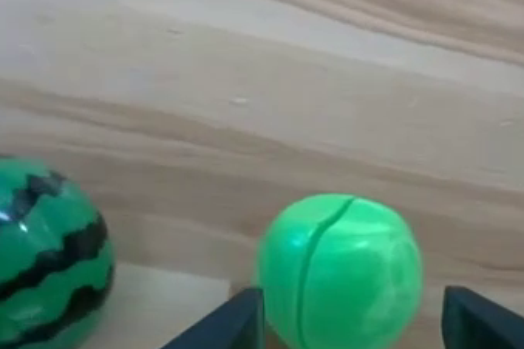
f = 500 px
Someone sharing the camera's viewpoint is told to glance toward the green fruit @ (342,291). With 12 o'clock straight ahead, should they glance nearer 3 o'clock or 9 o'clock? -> 3 o'clock
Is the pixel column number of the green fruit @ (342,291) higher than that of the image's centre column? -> yes
